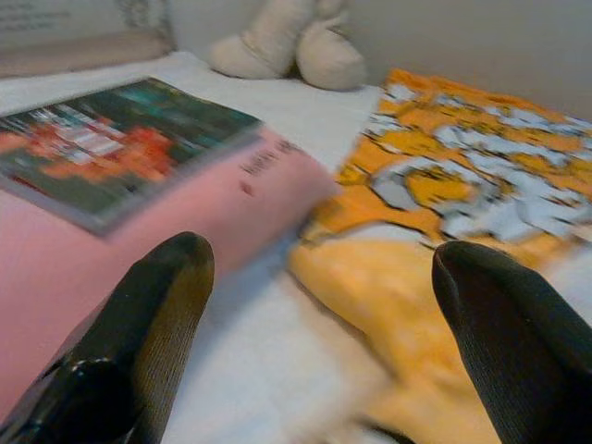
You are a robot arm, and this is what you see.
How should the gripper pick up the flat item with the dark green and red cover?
Grip it by an edge, without bending it

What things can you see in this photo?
Pink pillow, book or magazine, patterned cloth, stuffed item, white bedding, gripper fingers

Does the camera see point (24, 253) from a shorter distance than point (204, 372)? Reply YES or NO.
YES

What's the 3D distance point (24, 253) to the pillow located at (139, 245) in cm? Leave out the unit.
5.7

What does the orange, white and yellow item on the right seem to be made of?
It seems to be made of soft fabric.

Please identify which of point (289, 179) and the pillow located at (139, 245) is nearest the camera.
pillow located at (139, 245)

